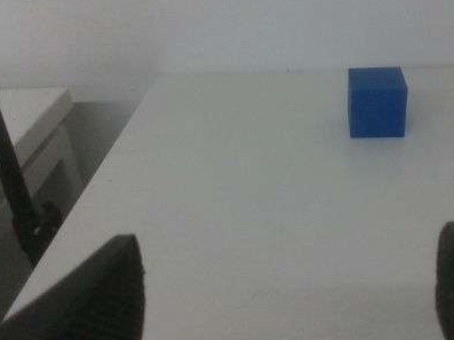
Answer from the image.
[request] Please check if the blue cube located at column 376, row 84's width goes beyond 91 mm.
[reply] No.
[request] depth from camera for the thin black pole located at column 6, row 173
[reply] That's 44.3 cm.
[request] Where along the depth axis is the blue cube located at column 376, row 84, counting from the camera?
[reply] Estimated at 45.7 cm.
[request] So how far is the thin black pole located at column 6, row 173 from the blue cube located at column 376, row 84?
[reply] Somewhere around 32.8 cm.
